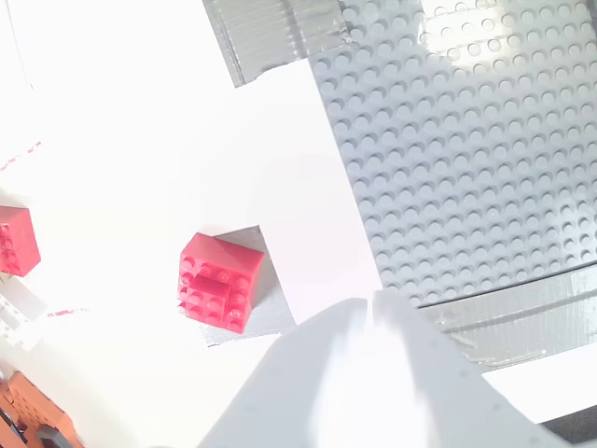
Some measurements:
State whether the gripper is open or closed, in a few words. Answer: It appears closed.
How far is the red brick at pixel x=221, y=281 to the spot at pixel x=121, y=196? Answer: 0.064 m.
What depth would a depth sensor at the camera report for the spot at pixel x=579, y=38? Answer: 0.162 m.
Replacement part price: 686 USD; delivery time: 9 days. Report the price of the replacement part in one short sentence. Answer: The replacement part costs 686 USD.
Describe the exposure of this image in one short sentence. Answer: The image is very bright and overexposed, with the white areas washed out.
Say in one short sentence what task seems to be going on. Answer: The robot seems to be handling toy building bricks near a studded baseplate.
